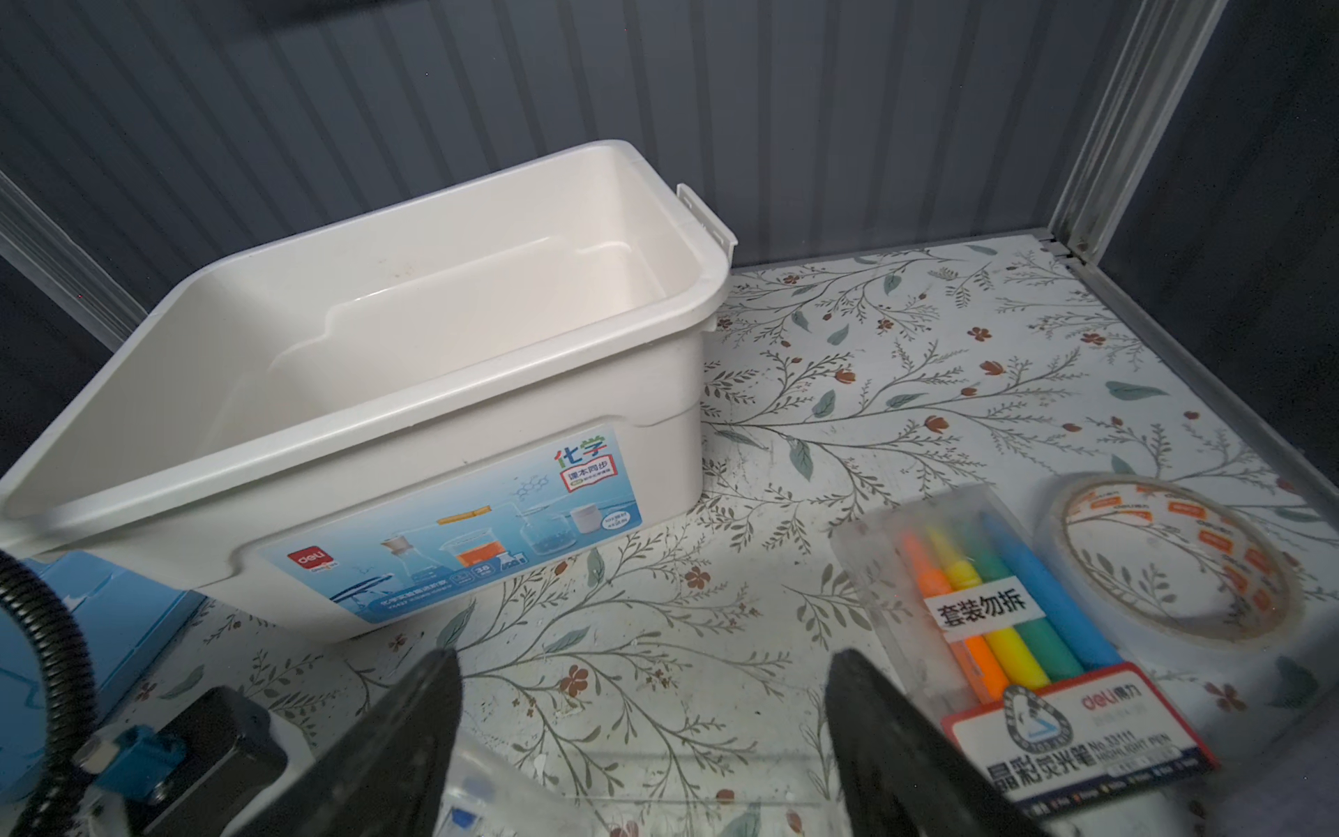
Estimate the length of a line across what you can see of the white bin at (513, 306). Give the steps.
Actual size ≈ 26.4 cm
Edge pixels: (316, 230), (434, 603)
Size in pixels = √((434 − 316)² + (603 − 230)²) = 391 px
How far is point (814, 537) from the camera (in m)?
0.297
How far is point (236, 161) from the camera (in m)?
0.521
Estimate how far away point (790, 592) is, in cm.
27.8
